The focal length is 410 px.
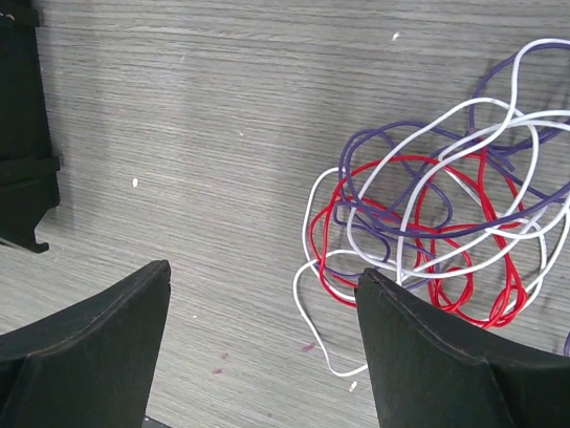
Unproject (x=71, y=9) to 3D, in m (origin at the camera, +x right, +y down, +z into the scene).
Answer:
(-0.127, -0.122, 0.241)

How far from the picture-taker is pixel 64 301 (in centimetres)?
31.1

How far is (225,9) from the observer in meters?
0.212

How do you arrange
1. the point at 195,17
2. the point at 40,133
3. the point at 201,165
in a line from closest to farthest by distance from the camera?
the point at 195,17, the point at 201,165, the point at 40,133

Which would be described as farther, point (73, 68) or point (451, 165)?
point (73, 68)

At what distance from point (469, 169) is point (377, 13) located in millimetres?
83

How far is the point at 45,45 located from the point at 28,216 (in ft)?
0.357

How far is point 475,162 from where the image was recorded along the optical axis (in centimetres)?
19.3

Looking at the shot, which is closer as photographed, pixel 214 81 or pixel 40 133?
pixel 214 81

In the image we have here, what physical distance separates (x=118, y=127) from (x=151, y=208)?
54 millimetres

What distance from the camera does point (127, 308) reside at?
0.343ft

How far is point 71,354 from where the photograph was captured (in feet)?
0.245

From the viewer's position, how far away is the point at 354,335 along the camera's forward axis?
0.778ft

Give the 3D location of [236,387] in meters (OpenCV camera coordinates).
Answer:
(-0.034, 0.119, 0.277)

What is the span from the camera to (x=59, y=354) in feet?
0.231

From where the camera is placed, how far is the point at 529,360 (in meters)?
0.068

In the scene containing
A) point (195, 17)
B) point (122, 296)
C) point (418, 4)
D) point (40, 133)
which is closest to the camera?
point (122, 296)

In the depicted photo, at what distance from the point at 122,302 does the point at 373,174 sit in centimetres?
13.1

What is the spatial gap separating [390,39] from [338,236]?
0.100 meters

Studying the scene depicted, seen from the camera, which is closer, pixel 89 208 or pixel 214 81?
pixel 214 81

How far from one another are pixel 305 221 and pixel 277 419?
14.3 cm

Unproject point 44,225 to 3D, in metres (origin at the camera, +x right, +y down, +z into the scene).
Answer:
(-0.179, 0.008, 0.296)

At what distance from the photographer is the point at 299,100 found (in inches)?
8.34
